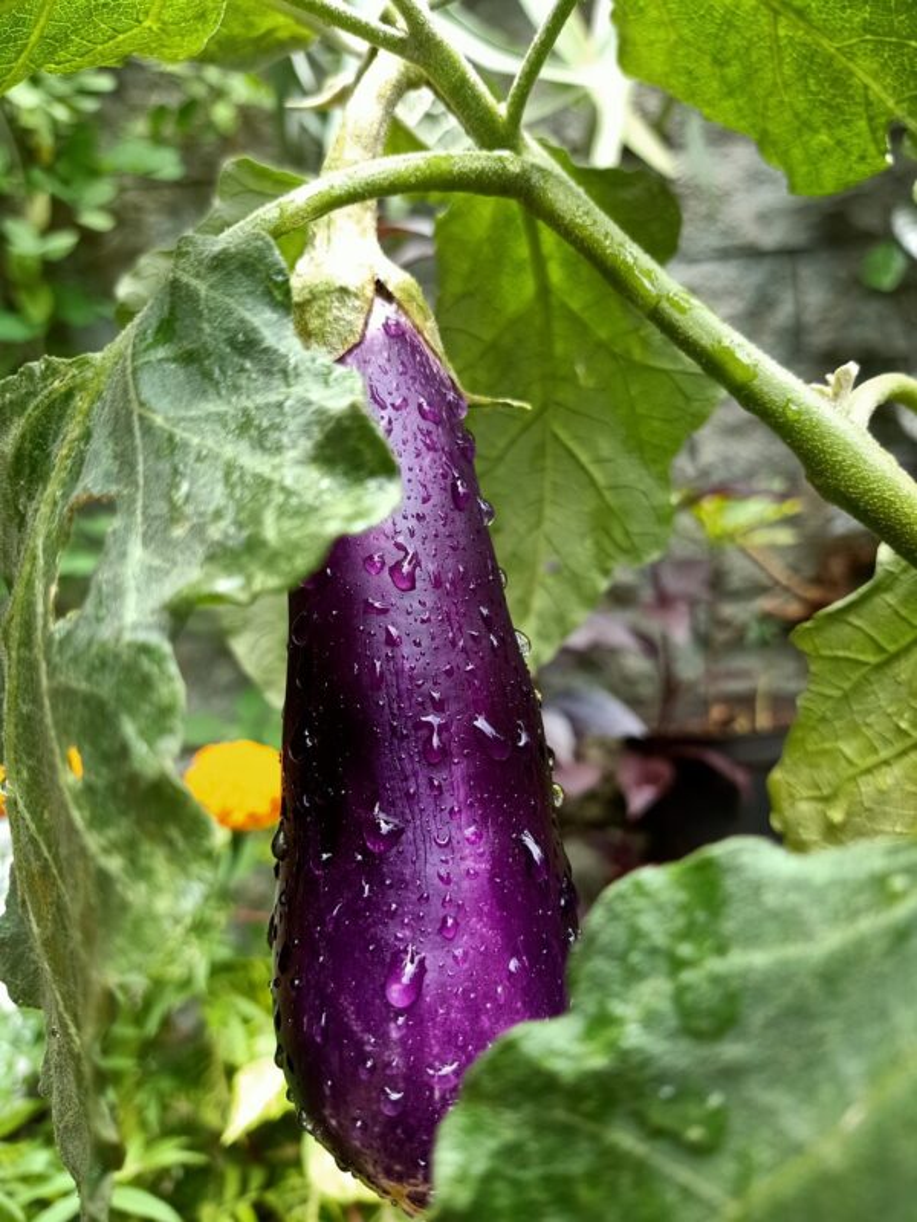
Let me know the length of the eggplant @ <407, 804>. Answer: 15.8 centimetres
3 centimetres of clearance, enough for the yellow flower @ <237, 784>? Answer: No
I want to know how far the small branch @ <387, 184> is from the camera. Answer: 36.2 centimetres
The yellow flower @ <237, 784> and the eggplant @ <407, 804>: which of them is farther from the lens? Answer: The yellow flower
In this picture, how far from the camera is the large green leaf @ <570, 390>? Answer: 51.9 centimetres
